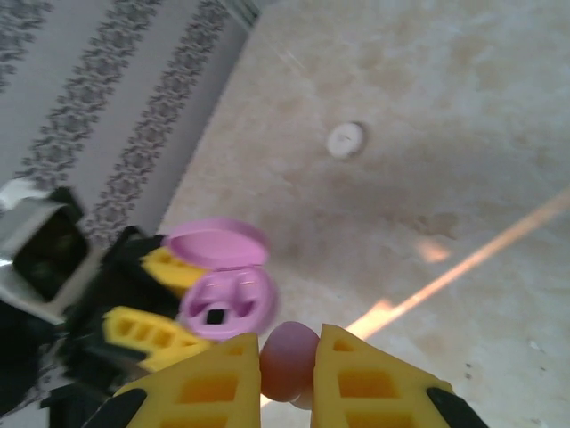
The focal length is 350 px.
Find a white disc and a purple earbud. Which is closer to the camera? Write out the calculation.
White disc: at (346, 140), depth ≈ 44.3 cm
Purple earbud: at (287, 357), depth ≈ 8.2 cm
Compare the depths: 8.2 < 44.3
Closer to the camera: purple earbud
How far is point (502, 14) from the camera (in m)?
0.39
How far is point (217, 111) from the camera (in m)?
0.72
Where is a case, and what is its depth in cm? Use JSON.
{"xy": [226, 299], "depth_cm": 18.4}
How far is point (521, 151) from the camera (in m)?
0.33
